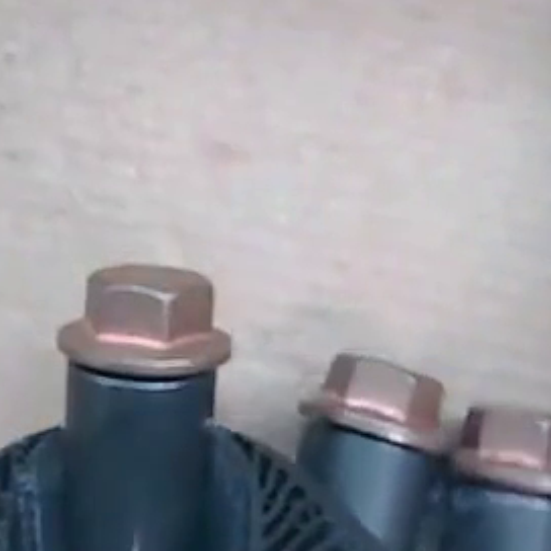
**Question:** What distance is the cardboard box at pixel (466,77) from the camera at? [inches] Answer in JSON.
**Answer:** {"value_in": 6.1}

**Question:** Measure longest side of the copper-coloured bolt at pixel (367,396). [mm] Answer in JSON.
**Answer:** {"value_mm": 17}

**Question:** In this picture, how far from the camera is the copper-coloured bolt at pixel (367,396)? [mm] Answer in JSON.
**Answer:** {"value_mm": 126}

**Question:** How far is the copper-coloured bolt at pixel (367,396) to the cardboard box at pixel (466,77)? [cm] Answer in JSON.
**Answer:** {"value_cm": 6.1}

